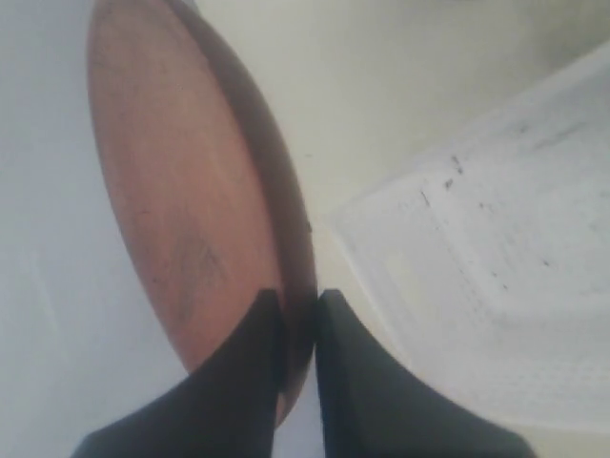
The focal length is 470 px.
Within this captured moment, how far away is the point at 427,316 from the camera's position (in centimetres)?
39.4

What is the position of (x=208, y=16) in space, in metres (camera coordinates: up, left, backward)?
(0.195, 0.097, -0.482)

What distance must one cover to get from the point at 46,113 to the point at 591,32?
595 millimetres

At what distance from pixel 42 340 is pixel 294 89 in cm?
43.8

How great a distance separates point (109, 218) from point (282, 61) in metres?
0.357

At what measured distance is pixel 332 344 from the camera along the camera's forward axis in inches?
3.59

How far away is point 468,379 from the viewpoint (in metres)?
0.347

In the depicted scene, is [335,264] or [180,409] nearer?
[180,409]

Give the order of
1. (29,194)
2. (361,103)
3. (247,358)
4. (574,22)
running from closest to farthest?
(247,358)
(574,22)
(361,103)
(29,194)

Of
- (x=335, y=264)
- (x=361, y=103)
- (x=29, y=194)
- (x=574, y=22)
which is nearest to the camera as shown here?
(x=574, y=22)

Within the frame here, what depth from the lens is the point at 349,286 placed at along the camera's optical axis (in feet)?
1.626

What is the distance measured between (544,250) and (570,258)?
0.050 ft

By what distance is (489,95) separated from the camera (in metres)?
0.293

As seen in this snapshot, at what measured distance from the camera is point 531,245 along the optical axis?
0.312 metres

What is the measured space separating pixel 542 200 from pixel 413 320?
155 mm

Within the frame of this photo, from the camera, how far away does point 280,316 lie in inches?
4.03

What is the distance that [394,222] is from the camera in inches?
15.50

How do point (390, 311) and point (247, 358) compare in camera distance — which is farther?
point (390, 311)

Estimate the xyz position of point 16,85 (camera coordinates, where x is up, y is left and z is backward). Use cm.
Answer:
(15.1, 35.2, -58.2)

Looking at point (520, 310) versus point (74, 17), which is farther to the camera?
point (74, 17)

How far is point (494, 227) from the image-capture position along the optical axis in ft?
1.073

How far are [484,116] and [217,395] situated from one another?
10.98 inches

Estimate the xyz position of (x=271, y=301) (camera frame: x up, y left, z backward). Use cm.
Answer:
(-2.1, 0.7, -10.7)
